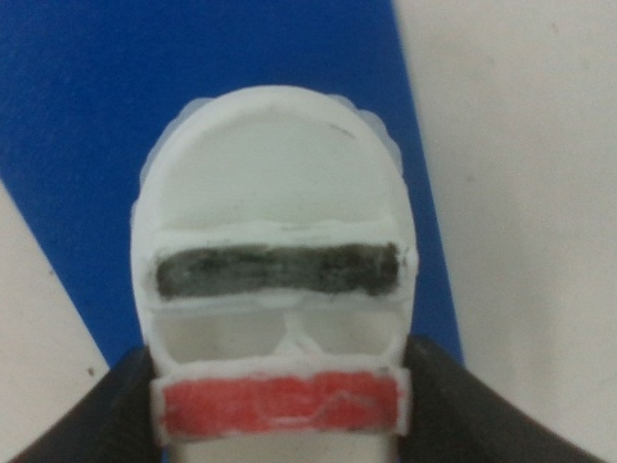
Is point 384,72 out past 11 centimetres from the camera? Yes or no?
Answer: yes
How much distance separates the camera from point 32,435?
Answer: around 17.7 centimetres
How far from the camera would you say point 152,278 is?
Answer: around 9.5 centimetres
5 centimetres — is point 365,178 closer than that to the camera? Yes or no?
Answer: no
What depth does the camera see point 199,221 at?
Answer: around 9.8 centimetres
